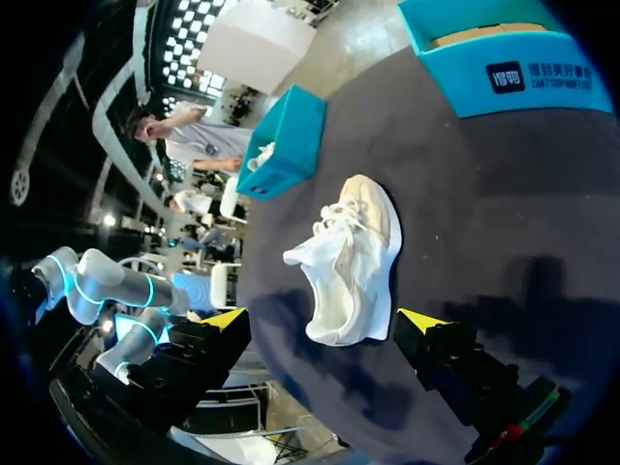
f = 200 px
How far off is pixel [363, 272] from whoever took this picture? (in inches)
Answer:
11 inches
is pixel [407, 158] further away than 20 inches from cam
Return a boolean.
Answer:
false
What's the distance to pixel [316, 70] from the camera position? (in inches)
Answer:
110 inches
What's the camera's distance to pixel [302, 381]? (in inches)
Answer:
17 inches
